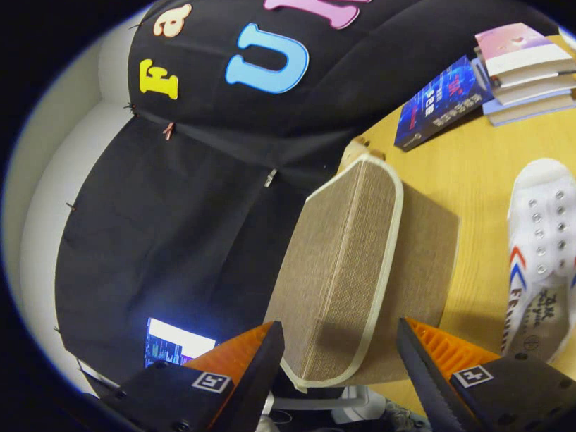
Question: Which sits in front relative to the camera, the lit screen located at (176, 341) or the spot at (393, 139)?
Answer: The spot at (393, 139)

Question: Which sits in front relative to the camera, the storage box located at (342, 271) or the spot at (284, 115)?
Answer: The storage box located at (342, 271)

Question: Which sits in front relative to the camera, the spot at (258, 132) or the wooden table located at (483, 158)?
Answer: The wooden table located at (483, 158)

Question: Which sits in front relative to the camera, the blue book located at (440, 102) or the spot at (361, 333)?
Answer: The spot at (361, 333)

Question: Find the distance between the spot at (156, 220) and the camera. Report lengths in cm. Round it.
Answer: About 112 centimeters

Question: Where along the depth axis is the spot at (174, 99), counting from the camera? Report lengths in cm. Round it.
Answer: About 97 centimeters

